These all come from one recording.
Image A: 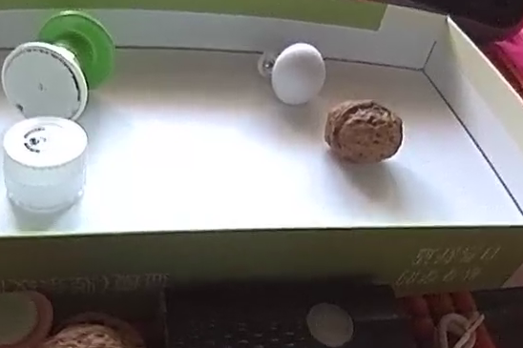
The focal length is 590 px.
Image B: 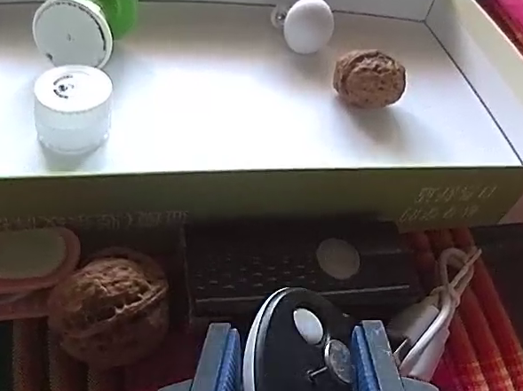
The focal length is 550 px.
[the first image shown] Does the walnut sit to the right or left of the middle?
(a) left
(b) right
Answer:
(b) right
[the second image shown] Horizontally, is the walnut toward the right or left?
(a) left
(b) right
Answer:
(b) right
